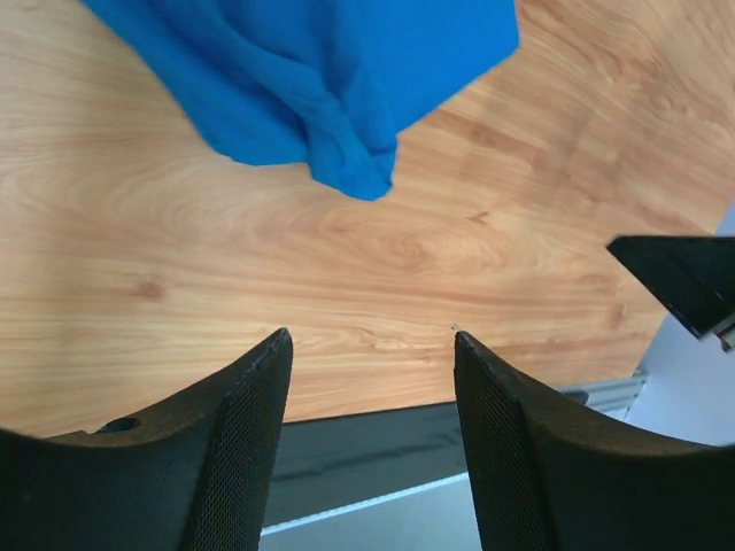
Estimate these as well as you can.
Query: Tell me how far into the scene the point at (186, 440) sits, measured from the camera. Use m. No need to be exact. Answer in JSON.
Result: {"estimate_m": 0.07}
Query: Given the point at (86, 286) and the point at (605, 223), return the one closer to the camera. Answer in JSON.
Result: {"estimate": "point at (86, 286)"}
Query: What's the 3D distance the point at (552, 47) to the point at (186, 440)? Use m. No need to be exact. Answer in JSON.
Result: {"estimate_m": 0.39}
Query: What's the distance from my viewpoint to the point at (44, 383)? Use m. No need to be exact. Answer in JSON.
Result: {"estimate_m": 0.26}
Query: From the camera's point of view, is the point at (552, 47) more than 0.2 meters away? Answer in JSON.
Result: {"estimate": true}
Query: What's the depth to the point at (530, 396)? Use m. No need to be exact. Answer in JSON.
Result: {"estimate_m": 0.09}
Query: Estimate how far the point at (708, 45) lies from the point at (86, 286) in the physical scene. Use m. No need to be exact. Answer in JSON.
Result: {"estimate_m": 0.59}
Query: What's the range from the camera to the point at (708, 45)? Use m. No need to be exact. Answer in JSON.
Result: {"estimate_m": 0.45}
